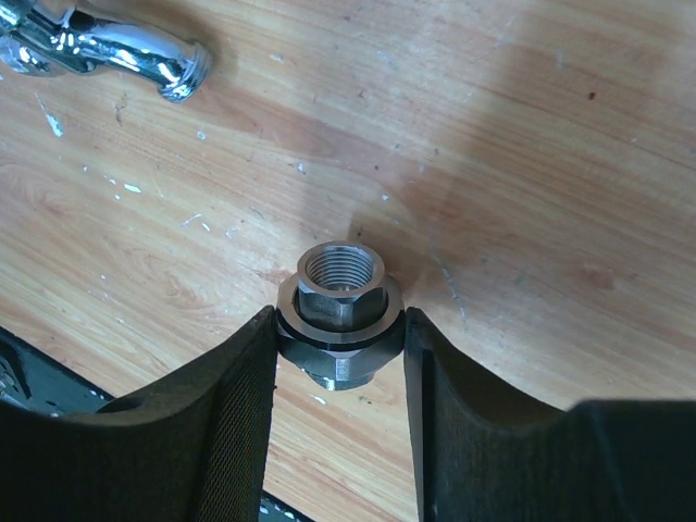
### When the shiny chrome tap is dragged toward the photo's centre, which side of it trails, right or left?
left

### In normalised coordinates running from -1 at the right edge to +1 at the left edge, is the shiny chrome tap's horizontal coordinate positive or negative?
positive

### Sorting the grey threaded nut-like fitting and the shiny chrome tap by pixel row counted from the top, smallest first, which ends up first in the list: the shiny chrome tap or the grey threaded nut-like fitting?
the shiny chrome tap

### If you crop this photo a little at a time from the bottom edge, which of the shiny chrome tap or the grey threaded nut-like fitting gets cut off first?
the grey threaded nut-like fitting

